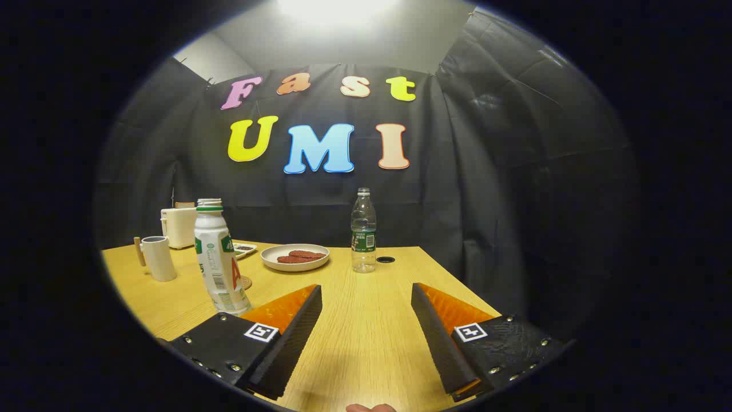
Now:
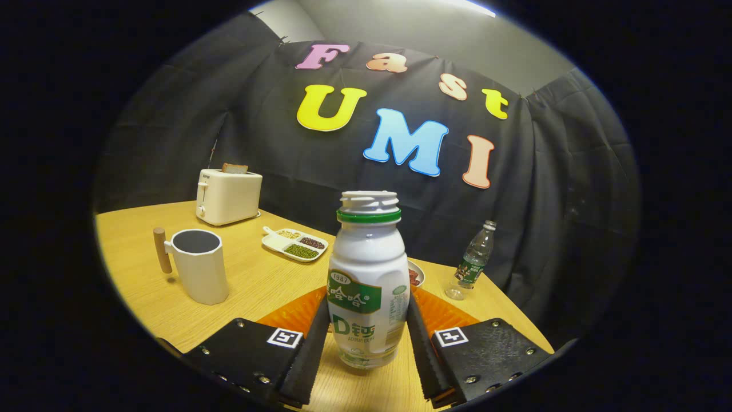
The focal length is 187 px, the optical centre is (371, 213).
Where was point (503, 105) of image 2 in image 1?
[410, 88]
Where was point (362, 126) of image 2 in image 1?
[280, 147]
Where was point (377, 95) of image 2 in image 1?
[288, 116]
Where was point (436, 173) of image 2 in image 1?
[350, 168]
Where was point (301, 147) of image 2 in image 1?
[237, 177]
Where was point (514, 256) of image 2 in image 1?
[461, 223]
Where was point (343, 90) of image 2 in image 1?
[259, 120]
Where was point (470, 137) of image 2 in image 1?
[378, 127]
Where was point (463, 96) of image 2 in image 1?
[366, 92]
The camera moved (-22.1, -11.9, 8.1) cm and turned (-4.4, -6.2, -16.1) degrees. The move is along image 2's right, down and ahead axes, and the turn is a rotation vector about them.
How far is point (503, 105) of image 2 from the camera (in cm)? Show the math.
In image 1: (410, 88)
Lens distortion: too large to triangulate
Depth ≈ 76.1 cm
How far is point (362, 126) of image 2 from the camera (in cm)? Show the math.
In image 1: (280, 147)
Lens distortion: too large to triangulate
Depth ≈ 78.9 cm
